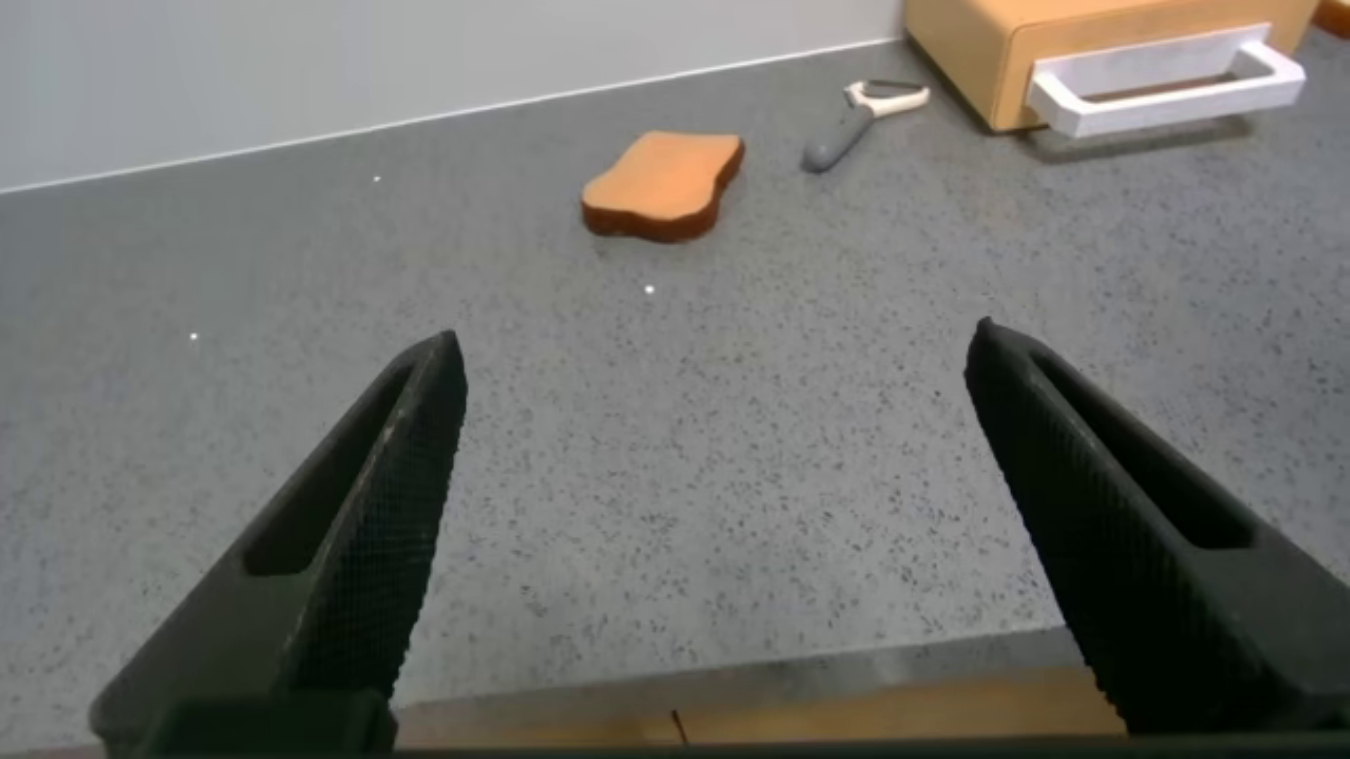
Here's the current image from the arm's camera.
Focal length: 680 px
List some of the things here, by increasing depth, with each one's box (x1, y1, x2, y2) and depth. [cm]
toy bread slice: [582, 131, 745, 242], 46.7 cm
grey vegetable peeler: [802, 80, 930, 173], 53.1 cm

